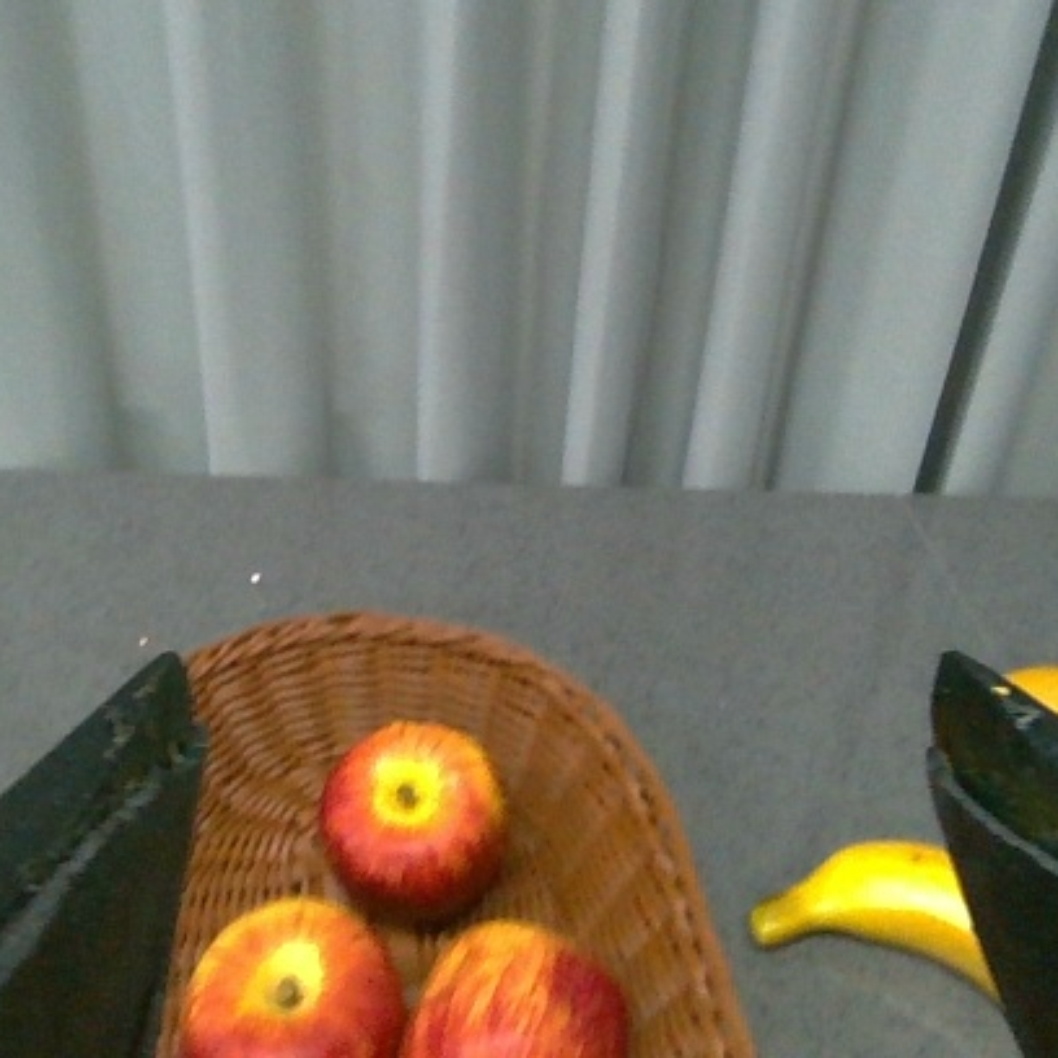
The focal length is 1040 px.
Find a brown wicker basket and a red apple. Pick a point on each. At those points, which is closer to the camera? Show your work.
Brown wicker basket: pixel (289, 693), depth ≈ 45.7 cm
Red apple: pixel (509, 991), depth ≈ 30.4 cm
Compare the depths: 30.4 < 45.7
Closer to the camera: red apple
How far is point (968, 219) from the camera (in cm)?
58.8
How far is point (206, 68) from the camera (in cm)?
55.5
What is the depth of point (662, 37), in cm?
56.0
